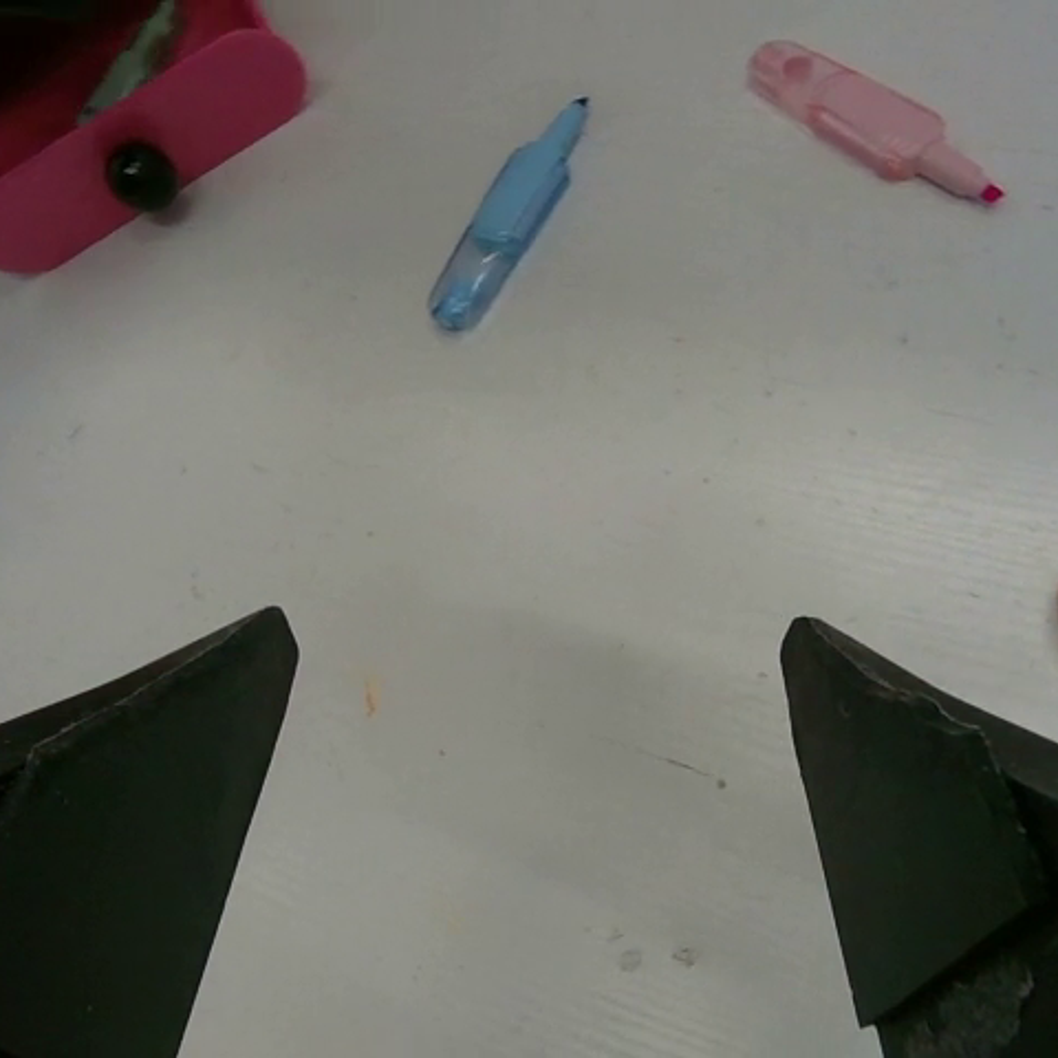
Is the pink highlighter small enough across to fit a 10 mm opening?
no

